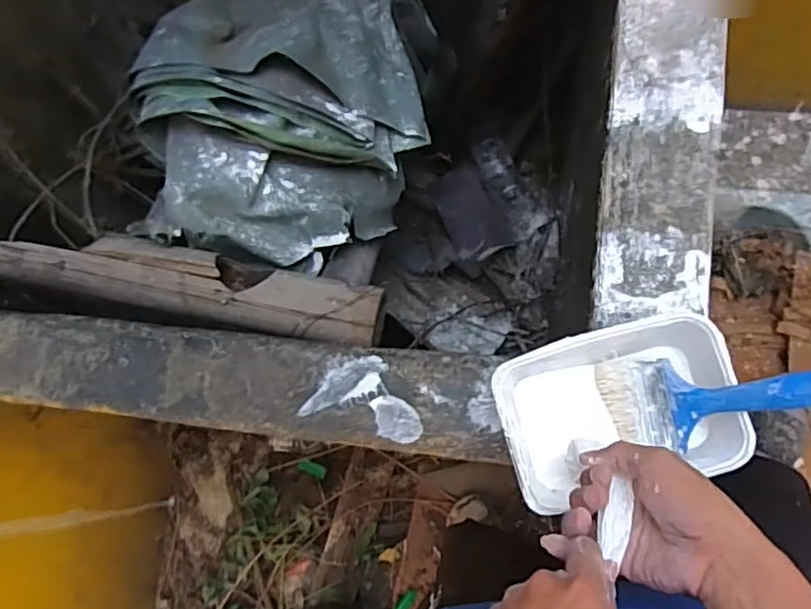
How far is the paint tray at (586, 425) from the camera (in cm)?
49.9
